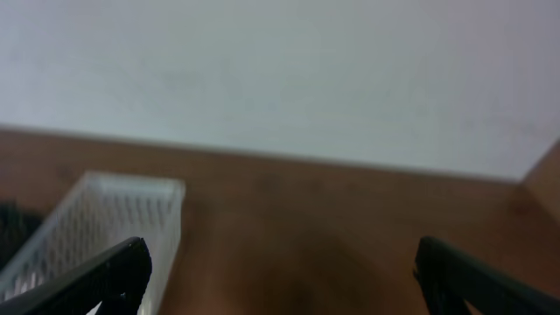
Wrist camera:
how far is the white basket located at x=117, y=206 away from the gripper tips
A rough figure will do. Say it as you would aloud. thirty-five centimetres
